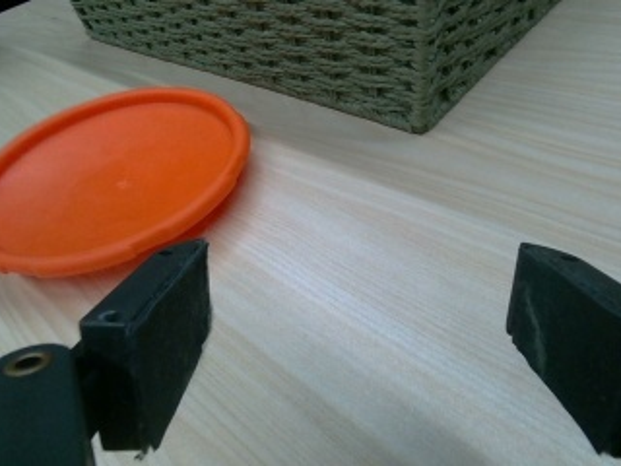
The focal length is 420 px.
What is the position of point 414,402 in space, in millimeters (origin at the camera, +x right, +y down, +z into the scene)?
(34, 55, 136)

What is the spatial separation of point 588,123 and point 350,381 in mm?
181

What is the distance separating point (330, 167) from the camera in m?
0.223

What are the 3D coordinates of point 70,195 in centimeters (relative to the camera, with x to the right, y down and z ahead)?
(-13.1, -2.1, 23.1)

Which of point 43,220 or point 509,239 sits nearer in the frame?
point 509,239

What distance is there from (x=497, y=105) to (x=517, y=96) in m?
0.015

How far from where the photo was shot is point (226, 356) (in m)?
0.159

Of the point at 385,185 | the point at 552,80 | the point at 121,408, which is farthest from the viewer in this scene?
the point at 552,80

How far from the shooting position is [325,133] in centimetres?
24.5

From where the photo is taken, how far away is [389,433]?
13.1cm

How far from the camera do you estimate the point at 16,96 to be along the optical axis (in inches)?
14.16

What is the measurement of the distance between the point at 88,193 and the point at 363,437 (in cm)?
19.3

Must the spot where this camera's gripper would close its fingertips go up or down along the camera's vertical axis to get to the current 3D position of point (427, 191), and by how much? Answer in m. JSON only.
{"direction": "up", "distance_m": 0.028}

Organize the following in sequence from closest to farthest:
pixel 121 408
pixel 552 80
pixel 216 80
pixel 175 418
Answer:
pixel 121 408 → pixel 175 418 → pixel 552 80 → pixel 216 80

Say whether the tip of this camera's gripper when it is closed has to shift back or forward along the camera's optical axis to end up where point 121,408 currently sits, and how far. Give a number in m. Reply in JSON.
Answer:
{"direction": "back", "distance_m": 0.045}

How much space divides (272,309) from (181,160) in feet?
0.384

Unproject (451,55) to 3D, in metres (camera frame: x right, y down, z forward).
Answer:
(0.073, -0.092, 0.216)

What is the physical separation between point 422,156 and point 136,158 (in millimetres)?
163

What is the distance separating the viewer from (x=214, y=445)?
0.453ft

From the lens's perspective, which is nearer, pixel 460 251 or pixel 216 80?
pixel 460 251

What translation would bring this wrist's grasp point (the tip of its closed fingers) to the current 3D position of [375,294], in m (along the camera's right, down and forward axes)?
(0.015, 0.015, 0.054)

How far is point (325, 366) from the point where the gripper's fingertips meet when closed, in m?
0.054

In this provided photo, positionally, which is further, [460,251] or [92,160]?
[92,160]

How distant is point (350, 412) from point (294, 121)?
0.583ft

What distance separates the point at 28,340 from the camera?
0.180 m

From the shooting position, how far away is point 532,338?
8.8 cm

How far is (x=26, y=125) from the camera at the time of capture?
31.9cm
